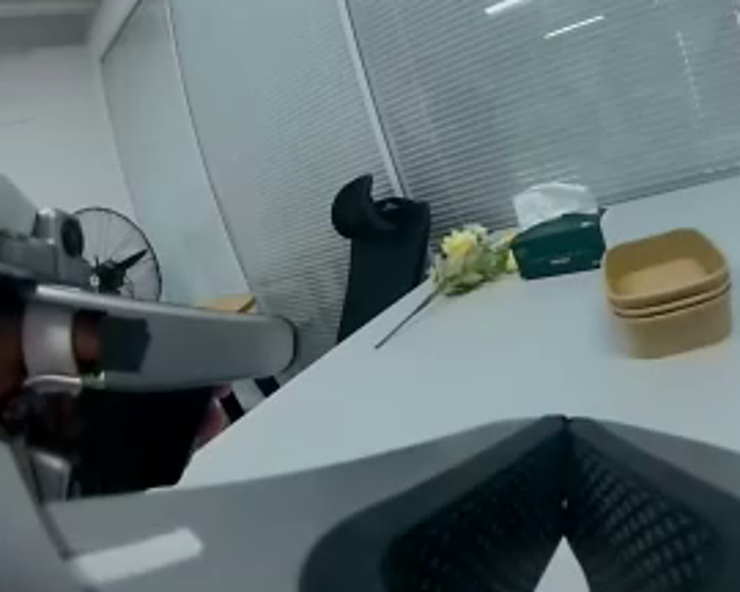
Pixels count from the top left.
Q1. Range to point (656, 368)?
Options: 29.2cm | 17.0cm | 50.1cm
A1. 29.2cm

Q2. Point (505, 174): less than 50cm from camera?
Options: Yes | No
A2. No

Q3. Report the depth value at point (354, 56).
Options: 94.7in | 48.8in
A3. 48.8in

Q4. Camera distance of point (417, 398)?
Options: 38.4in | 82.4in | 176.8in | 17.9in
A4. 17.9in

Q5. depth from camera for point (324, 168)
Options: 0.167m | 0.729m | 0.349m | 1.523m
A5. 1.523m

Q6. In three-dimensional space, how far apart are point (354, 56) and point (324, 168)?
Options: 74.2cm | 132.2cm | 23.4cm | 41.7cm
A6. 41.7cm

